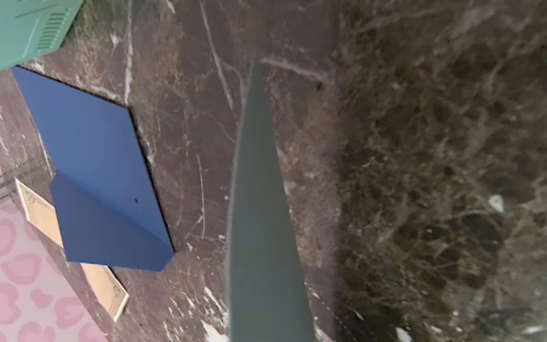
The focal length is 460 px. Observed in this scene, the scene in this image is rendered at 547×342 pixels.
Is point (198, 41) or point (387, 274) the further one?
point (198, 41)

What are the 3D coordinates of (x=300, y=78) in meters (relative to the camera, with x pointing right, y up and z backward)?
(0.009, 0.031, -0.172)

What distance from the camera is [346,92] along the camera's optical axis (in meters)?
0.16

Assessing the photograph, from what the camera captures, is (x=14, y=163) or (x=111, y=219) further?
(x=14, y=163)

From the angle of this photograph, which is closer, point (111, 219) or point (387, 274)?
point (387, 274)

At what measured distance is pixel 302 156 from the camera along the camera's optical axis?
189 mm

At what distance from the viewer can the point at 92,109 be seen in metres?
0.33

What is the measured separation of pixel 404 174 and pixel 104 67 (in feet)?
0.68

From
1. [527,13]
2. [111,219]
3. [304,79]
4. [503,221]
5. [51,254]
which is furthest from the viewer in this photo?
[51,254]

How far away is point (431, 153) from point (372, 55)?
0.03 meters

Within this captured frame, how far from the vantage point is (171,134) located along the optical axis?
0.26 meters

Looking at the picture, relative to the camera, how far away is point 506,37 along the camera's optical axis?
4.67 inches

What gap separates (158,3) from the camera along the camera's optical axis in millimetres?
215

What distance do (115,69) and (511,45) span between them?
22.0 cm

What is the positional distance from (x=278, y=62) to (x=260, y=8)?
0.061 feet

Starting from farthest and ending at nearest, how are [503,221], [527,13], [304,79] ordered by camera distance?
[304,79]
[503,221]
[527,13]

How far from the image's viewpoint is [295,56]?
169 millimetres

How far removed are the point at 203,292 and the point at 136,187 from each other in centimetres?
8.8

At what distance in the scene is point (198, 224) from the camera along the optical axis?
28.6 cm

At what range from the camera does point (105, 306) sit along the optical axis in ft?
1.94

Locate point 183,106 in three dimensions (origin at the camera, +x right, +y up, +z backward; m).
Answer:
(-0.047, 0.030, -0.238)

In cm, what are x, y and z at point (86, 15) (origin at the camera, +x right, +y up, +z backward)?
(-11.1, 8.4, -27.2)

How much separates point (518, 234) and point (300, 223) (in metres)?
0.09
